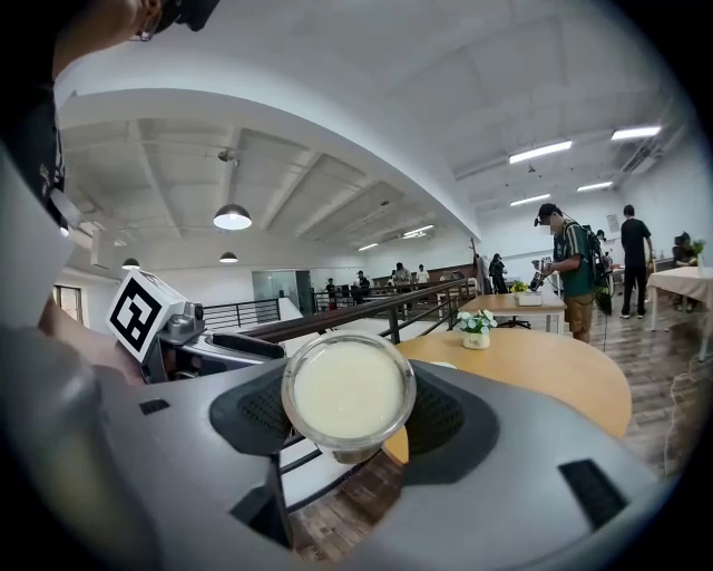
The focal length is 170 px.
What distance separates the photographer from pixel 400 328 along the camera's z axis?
4.041 ft

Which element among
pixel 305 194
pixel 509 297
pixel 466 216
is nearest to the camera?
pixel 509 297

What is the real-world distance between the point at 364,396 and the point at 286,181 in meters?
4.484

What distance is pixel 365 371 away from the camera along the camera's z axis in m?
0.074

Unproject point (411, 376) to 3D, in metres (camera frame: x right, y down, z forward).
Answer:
(0.028, 0.045, 0.071)

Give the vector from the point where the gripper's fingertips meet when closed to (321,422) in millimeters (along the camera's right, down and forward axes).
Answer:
(-7, 10, -44)

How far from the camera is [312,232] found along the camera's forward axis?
20.683 feet

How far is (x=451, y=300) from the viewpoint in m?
2.053

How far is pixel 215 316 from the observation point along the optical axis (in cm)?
475.0

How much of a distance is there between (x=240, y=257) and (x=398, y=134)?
598.7cm

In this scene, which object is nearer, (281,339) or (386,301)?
(281,339)

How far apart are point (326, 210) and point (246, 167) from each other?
8.608 ft

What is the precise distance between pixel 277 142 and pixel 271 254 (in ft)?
14.389

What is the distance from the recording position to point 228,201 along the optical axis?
3569 millimetres

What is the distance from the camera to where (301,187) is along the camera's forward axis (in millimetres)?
3844

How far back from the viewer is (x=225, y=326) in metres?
4.954

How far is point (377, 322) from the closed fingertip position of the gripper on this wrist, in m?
4.506

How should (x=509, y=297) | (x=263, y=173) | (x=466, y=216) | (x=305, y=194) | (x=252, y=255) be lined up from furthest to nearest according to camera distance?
(x=252, y=255) → (x=305, y=194) → (x=466, y=216) → (x=263, y=173) → (x=509, y=297)

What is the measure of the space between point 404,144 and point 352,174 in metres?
2.153

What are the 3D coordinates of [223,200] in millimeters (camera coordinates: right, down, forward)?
(-3062, -1922, 3209)

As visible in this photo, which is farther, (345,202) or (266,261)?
(266,261)

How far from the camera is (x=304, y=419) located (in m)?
0.062

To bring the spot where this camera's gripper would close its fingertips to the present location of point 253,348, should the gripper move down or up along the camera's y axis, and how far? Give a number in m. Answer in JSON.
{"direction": "down", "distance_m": 0.035}

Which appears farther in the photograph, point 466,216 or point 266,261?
point 266,261

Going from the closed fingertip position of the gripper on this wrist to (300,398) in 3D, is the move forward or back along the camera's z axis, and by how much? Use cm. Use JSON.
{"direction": "back", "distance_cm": 4.0}

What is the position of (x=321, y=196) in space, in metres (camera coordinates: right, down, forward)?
(-0.868, -2.362, 4.409)

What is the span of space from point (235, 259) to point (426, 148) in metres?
5.235
